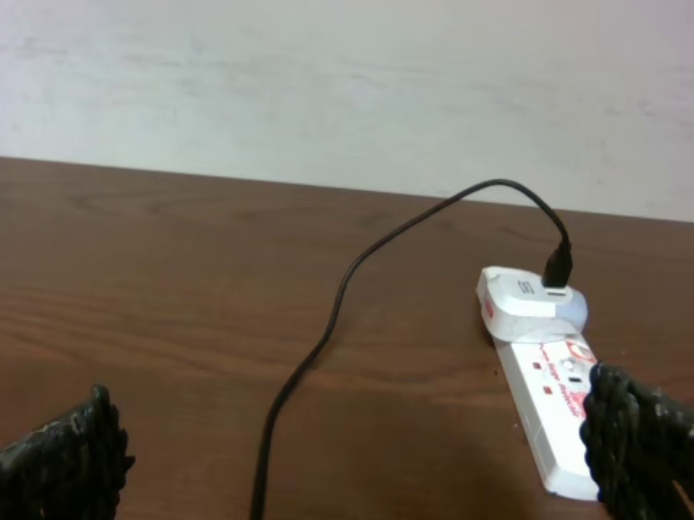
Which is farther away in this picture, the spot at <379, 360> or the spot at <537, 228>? spot at <537, 228>
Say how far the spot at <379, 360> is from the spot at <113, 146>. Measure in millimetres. 476
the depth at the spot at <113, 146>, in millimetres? 607
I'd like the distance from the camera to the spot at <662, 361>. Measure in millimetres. 375
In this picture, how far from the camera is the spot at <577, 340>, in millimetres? 337
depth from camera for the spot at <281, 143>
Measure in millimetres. 595
